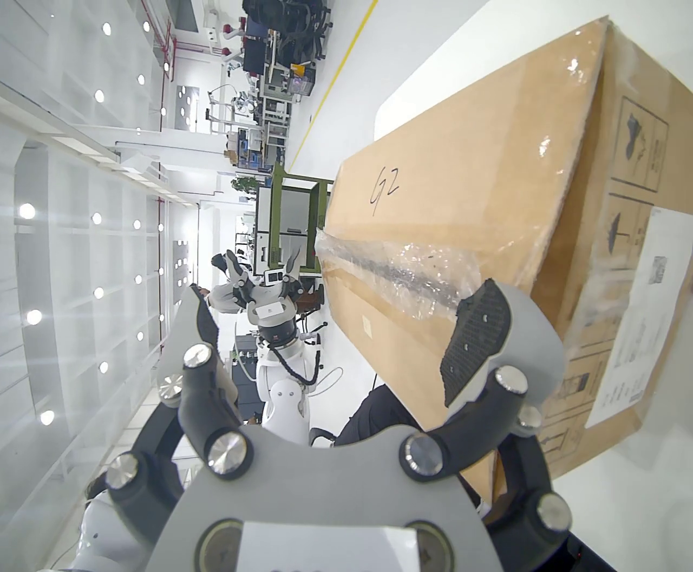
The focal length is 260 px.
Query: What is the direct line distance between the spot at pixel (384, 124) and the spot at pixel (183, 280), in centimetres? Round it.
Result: about 613 centimetres
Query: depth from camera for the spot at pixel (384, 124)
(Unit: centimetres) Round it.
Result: about 56 centimetres
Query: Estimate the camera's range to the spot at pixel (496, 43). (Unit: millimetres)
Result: about 295 millimetres
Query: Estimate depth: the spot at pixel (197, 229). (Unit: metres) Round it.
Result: about 5.57 metres
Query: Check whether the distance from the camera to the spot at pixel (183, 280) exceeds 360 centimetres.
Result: yes
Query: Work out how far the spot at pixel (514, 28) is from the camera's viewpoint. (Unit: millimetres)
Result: about 267 millimetres
